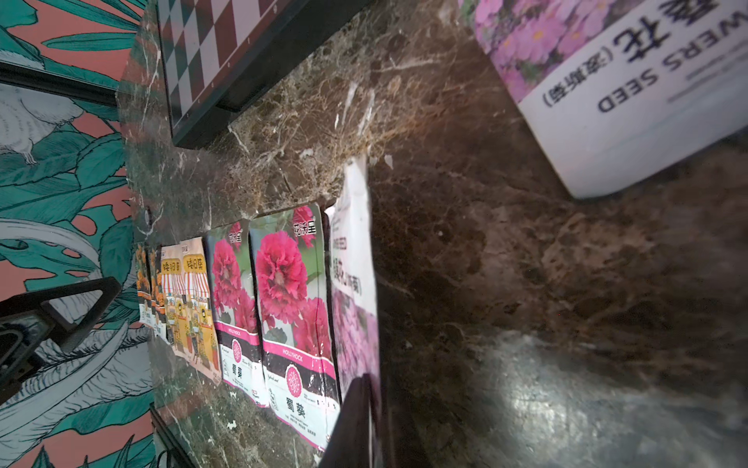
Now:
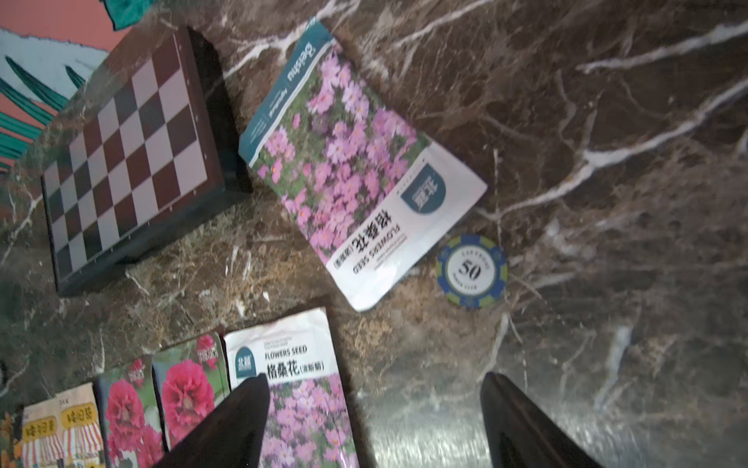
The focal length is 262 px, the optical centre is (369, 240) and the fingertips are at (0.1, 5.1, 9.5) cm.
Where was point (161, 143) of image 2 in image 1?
out of view
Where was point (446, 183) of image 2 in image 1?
out of view
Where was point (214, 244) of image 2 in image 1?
[324, 82]
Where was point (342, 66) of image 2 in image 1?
out of view
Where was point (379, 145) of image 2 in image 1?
out of view
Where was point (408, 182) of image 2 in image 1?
out of view
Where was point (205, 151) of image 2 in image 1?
out of view
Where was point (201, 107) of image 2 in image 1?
out of view
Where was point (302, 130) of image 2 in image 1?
out of view
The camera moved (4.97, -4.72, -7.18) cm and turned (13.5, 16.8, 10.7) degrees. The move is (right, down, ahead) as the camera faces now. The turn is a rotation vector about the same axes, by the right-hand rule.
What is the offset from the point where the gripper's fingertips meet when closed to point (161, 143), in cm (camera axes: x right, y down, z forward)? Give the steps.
Match in image 1: out of view, so can't triangulate
Estimated depth ≈ 22.7 cm
Right of the camera ≈ -18.1 cm
Down from the camera ≈ -7.9 cm
Offset = (right, down, depth) - fingertips = (-18.1, -7.9, 22.7) - (0.1, 5.1, 9.5) = (-18.2, -13.0, 13.2) cm
If I closed now, would that point be between the fingertips? no
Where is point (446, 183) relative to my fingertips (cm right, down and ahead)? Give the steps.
Match in image 1: out of view, so can't triangulate
Estimated depth ≈ 15.6 cm
Right of the camera ≈ 4.5 cm
Down from the camera ≈ -3.2 cm
Offset = (right, down, depth) - fingertips = (4.5, -3.2, 15.6) - (0.1, 5.1, 9.5) = (4.4, -8.3, 6.1) cm
If I closed now, would that point be between the fingertips? no
